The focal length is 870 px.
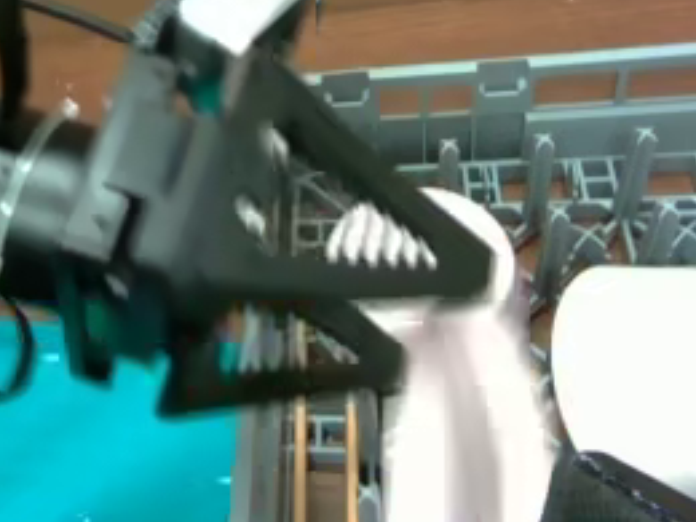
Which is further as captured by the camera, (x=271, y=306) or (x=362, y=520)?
(x=362, y=520)

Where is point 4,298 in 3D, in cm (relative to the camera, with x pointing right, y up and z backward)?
(-9.2, -1.1, -22.2)

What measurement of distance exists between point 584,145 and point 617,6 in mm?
183

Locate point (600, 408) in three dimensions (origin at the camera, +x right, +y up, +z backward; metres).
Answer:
(0.105, -0.063, -0.422)

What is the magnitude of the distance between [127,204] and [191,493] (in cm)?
35.4

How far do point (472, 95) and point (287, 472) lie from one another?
0.852 ft

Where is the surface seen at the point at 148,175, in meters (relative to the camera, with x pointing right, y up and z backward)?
(-0.046, 0.019, -0.196)

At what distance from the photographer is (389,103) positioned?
0.580m

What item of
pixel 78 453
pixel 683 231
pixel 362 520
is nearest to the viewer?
pixel 362 520

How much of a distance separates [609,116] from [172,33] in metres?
0.404

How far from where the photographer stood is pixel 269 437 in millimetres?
478

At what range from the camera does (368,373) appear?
283 mm

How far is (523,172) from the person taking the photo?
61.9cm

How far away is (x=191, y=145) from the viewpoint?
0.198 meters

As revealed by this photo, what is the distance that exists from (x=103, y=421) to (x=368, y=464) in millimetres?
165

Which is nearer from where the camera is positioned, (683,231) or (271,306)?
(271,306)

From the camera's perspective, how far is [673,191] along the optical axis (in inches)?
24.32

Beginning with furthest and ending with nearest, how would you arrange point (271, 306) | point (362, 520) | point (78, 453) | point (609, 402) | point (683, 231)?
point (683, 231) → point (78, 453) → point (362, 520) → point (609, 402) → point (271, 306)

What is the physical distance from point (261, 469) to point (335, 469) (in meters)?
0.070

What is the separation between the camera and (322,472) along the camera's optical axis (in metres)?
0.512

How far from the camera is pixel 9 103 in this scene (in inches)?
8.75

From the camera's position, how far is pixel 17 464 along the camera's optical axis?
0.526 m
